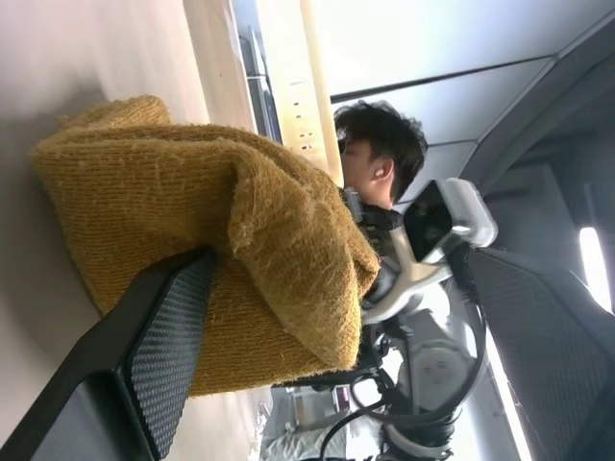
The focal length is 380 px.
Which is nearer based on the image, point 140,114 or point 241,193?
point 241,193

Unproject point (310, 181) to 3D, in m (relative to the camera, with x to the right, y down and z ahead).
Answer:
(0.001, -0.014, 0.100)

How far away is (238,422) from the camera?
8.93 inches

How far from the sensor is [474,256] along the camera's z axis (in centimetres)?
9.9

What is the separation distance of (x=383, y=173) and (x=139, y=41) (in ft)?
2.419

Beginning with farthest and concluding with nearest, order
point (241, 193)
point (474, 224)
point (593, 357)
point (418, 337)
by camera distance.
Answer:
1. point (418, 337)
2. point (474, 224)
3. point (241, 193)
4. point (593, 357)

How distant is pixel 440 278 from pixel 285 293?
16.4 cm

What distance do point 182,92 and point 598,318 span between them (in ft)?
0.809

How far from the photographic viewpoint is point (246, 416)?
0.243 m

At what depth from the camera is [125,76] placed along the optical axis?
16.4cm

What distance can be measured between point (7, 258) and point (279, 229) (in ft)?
0.201

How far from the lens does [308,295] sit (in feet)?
0.298

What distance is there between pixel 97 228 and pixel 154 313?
0.131ft

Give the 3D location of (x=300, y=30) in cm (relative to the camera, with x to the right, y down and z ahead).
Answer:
(-0.7, -16.9, 30.9)

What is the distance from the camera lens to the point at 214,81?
0.354m

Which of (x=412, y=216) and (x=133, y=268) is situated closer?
(x=133, y=268)

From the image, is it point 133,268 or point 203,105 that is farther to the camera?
point 203,105

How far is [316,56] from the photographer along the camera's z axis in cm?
31.0

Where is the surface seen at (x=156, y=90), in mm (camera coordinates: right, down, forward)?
(-81, -76, 198)

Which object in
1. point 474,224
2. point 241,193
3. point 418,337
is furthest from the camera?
point 418,337

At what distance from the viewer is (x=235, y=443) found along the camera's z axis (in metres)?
0.214

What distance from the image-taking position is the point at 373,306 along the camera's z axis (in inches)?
9.63

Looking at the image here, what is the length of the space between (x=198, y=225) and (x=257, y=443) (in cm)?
21.8
